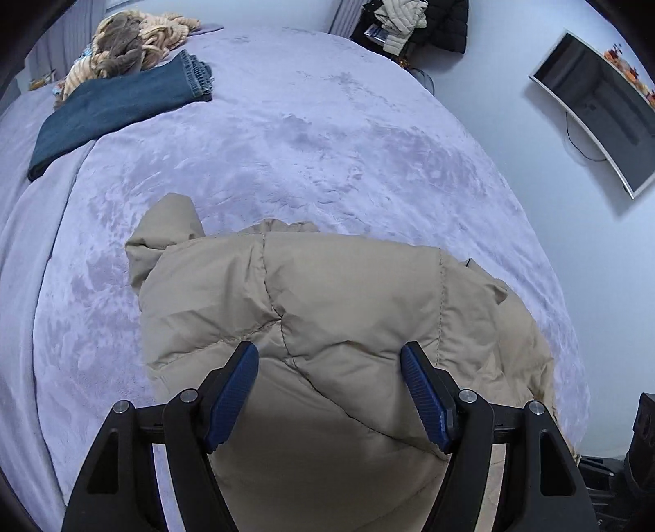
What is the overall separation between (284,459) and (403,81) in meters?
1.000

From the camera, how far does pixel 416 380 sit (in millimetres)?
96

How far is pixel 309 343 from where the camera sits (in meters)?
0.119

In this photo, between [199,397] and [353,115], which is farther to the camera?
[353,115]

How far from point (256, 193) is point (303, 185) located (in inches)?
2.53

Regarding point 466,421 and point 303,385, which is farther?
point 303,385

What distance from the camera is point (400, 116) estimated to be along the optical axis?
1.749ft

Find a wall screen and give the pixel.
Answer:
(594, 110)

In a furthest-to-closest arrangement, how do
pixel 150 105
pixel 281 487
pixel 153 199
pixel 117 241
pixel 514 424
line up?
pixel 150 105, pixel 153 199, pixel 117 241, pixel 281 487, pixel 514 424

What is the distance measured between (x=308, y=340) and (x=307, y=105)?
520mm

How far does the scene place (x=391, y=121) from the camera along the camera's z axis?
50.2cm

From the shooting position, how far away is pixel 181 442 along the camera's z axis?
0.048m

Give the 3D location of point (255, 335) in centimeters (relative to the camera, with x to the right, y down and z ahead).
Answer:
(-3.7, 2.8, 12.2)

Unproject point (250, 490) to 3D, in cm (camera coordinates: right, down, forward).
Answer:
(-4.2, 11.1, 9.5)

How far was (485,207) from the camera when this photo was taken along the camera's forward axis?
43.5cm

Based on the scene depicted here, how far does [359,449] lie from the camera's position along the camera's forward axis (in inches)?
4.37

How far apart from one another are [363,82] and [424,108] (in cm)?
20.3

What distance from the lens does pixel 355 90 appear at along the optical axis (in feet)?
1.826
